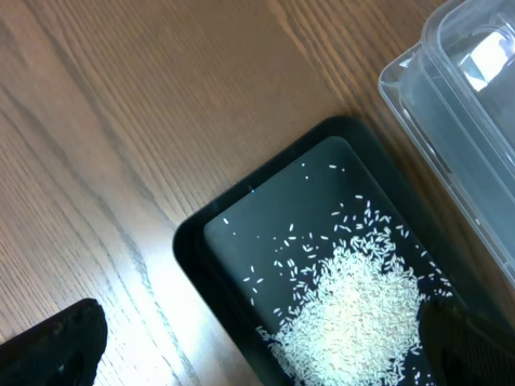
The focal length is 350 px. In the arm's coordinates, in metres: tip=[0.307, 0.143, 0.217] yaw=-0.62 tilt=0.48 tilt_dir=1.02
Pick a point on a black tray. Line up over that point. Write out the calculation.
Black tray: pixel (230, 238)
Spot straight below the gripper: (266, 235)
Offset right in the image ~ -0.032 m
Offset up in the image ~ -0.003 m
Image right, in the arm's axes = (cos(yaw), sin(yaw)) = (cos(-0.62), sin(-0.62)) = (0.814, -0.581)
Image up, in the arm's axes = (-sin(yaw), cos(yaw)) = (0.581, 0.814)
Move = offset right * image right + offset up * image up = -0.032 * (0.814, -0.581) + (-0.003) * (0.581, 0.814) = (-0.028, 0.016) m
Goal = tip + move = (0.307, 0.143) + (-0.028, 0.016) = (0.279, 0.159) m
Length of the move = sqrt((-0.028)**2 + 0.016**2) = 0.032 m
Lined up before moving (within 0.02 m)? 0.032 >= 0.02, so no
